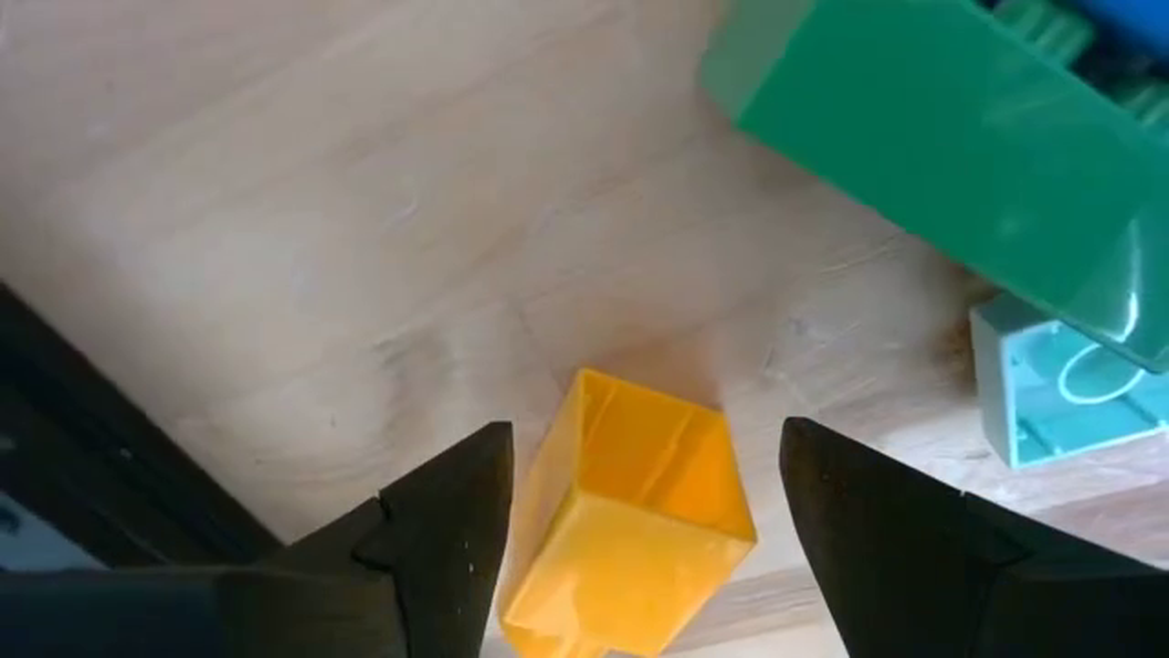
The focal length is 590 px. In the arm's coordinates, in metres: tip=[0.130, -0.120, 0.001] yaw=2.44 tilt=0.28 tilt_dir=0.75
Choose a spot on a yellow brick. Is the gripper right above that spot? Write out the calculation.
Yellow brick: pixel (629, 498)
Where the gripper would land: (644, 438)
Gap right in the image ≈ -0.004 m
Gap up in the image ≈ 0.012 m, ignoring height (the point only appears below the landing spot because of the viewpoint)
Image right, in the arm's axes = (cos(yaw), sin(yaw)) = (cos(2.44), sin(2.44)) = (-0.764, 0.645)
Image up, in the arm's axes = (-sin(yaw), cos(yaw)) = (-0.645, -0.764)
Move = gap right × image right + gap up × image up = -0.004 × (-0.764, 0.645) + 0.012 × (-0.645, -0.764) = (-0.005, -0.012) m
Target = tip + move = (0.130, -0.120) + (-0.005, -0.012) = (0.125, -0.132) m
Distance to move = √((-0.005)² + (-0.012)²) = 0.013 m
Lined up (within 0.02 m)? 0.013 < 0.02, so yes
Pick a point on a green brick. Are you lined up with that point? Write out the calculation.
Green brick: pixel (950, 165)
Where the gripper would land: (644, 438)
Gap right in the image ≈ 0.024 m
Gap up in the image ≈ 0.060 m
Image right, in the arm's axes = (cos(yaw), sin(yaw)) = (cos(2.44), sin(2.44)) = (-0.764, 0.645)
Image up, in the arm's axes = (-sin(yaw), cos(yaw)) = (-0.645, -0.764)
Move = gap right × image right + gap up × image up = 0.024 × (-0.764, 0.645) + 0.060 × (-0.645, -0.764) = (-0.057, -0.030) m
Target = tip + move = (0.130, -0.120) + (-0.057, -0.030) = (0.073, -0.150) m
Distance to move = √((-0.057)² + (-0.030)²) = 0.064 m
Lined up (within 0.02 m)? 0.064 ≥ 0.02, so no
